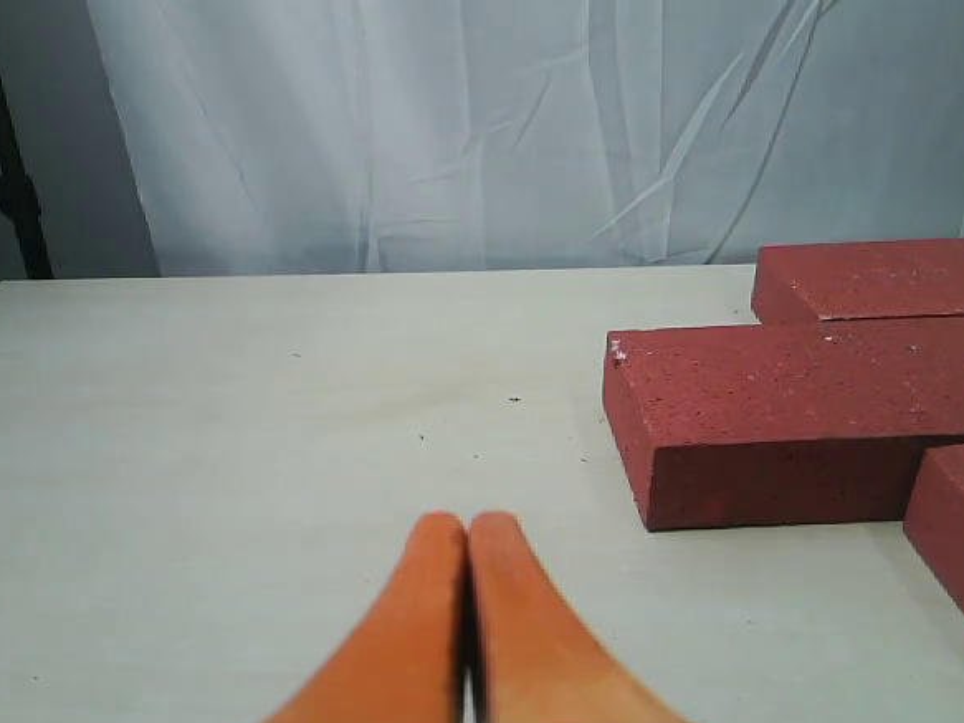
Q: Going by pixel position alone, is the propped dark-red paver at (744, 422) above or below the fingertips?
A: above
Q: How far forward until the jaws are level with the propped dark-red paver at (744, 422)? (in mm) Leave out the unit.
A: 257
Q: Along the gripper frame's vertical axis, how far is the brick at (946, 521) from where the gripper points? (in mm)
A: down by 122
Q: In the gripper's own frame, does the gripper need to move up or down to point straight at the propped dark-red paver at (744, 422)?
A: down
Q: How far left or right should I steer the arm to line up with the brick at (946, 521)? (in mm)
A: right by 214
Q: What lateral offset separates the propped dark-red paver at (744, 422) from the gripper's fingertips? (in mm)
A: right by 136
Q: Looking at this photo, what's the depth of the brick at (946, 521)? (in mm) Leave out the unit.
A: 363
